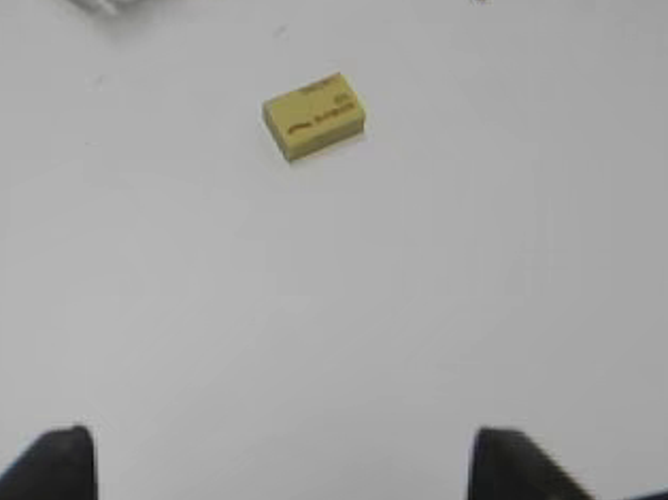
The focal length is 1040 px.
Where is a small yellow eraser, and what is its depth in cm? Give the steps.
Pixel: (320, 113)
Edge pixels: (273, 134), (355, 99)
Size in pixels = √((355 − 273)² + (134 − 99)²) = 89 px
Real size ≈ 3.3 cm
Depth = focal length × real size / size in pixels = 1040 × 3.3 / 89 = 38.6 cm
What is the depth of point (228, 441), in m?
0.331
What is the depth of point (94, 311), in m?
0.349
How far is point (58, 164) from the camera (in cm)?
37.4
